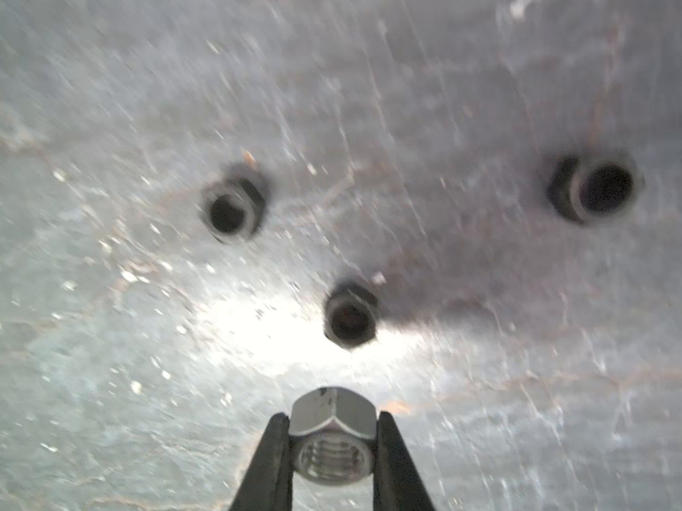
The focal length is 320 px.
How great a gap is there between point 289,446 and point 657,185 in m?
0.14

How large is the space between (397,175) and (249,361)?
99 millimetres

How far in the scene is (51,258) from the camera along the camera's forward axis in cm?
14.4

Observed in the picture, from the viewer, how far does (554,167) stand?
0.11m

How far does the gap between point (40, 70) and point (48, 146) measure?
27 millimetres

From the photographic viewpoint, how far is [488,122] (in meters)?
0.11

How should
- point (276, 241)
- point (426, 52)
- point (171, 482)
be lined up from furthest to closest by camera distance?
point (171, 482)
point (276, 241)
point (426, 52)

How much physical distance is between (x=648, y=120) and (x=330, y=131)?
0.10m

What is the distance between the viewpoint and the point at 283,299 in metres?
0.14

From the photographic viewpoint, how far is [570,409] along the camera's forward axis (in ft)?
0.43

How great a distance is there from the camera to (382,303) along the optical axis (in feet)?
0.43

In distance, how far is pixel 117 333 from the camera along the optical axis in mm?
150

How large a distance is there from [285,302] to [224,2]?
0.345 feet

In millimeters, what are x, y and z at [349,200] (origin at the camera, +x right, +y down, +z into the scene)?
(3, -19, 121)

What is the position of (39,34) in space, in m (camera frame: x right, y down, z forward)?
(-0.116, -0.079, 0.120)

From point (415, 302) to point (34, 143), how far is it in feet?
0.56

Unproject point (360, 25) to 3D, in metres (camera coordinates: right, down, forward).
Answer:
(0.006, -0.072, 0.107)

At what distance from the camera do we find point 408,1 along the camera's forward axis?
10.3 centimetres

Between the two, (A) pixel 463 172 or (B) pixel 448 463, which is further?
(B) pixel 448 463

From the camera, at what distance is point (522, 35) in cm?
10.2

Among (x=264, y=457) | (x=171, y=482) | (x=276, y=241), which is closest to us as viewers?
(x=264, y=457)

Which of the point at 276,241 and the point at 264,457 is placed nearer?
the point at 264,457

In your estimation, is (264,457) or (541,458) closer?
(264,457)
